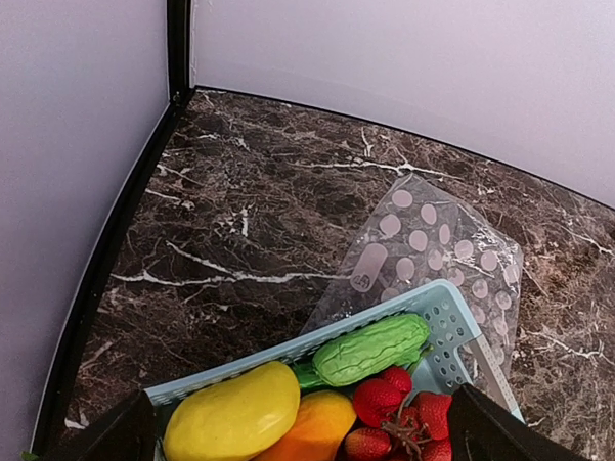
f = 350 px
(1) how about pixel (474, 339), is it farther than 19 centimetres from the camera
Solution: Yes
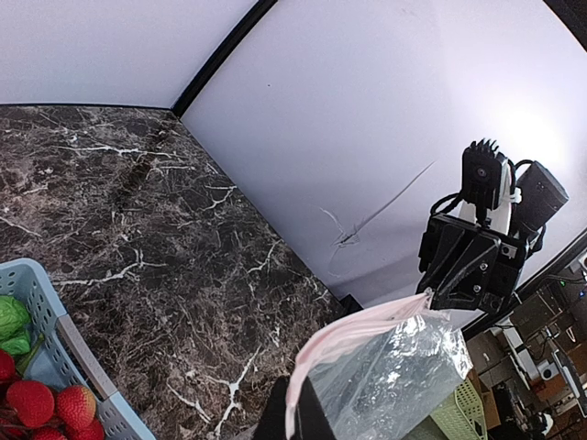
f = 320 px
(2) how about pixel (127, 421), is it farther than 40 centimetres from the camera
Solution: No
